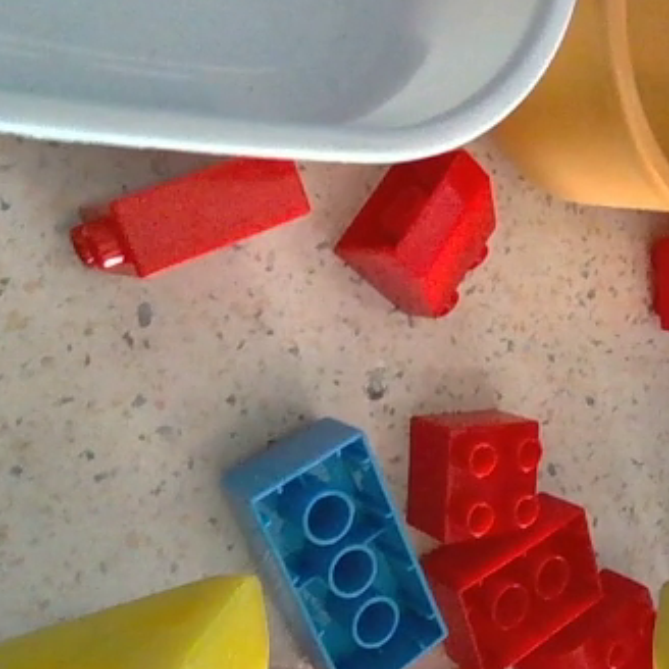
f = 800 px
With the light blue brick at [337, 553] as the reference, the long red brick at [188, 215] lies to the left in the picture.
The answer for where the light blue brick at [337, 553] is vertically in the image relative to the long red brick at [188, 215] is down.
